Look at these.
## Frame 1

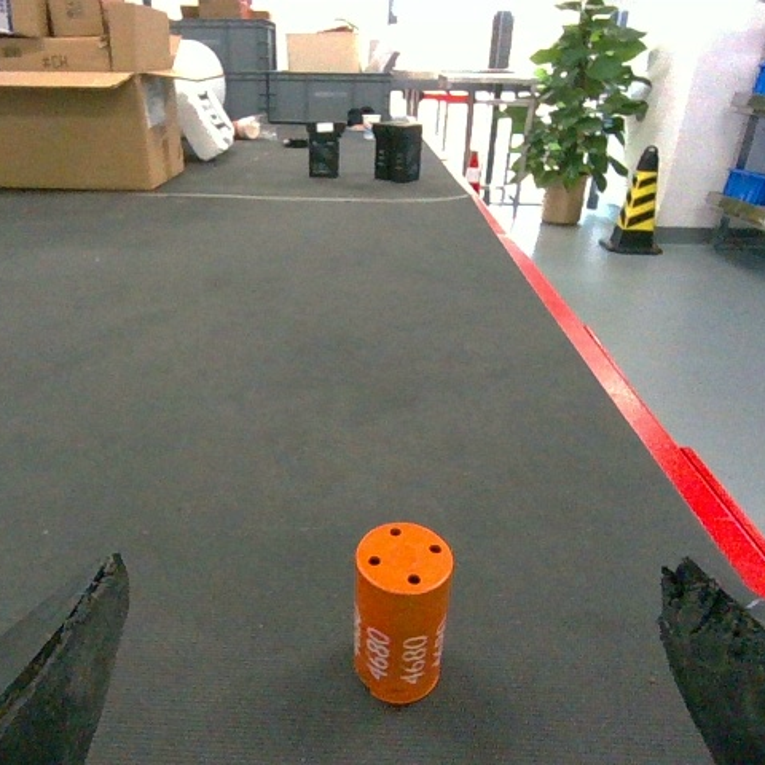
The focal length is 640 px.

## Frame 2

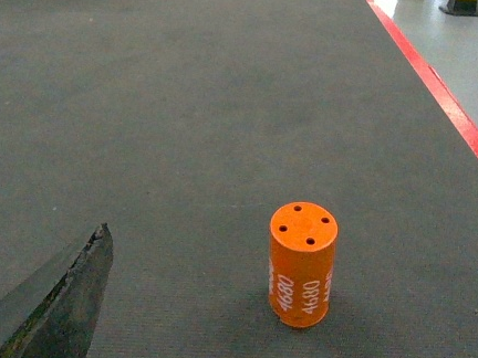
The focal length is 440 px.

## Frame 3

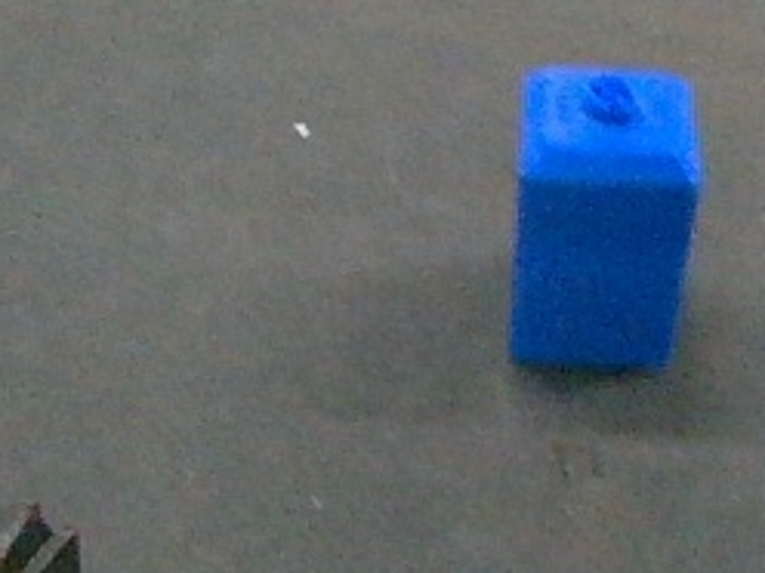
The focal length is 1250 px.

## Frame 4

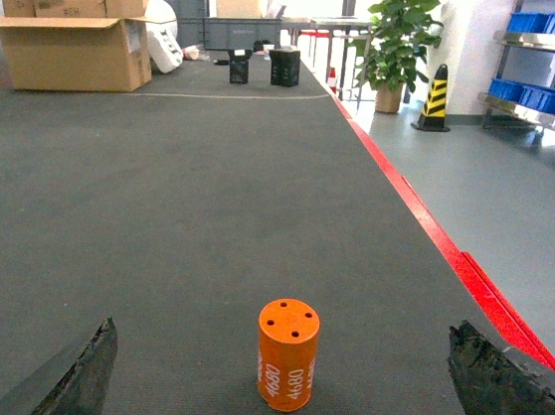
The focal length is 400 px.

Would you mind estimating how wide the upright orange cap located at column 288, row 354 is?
0.041 m
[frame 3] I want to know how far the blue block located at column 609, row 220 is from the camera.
0.308 m
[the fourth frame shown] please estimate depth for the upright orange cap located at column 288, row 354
0.275 m
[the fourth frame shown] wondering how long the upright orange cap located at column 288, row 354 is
0.088 m
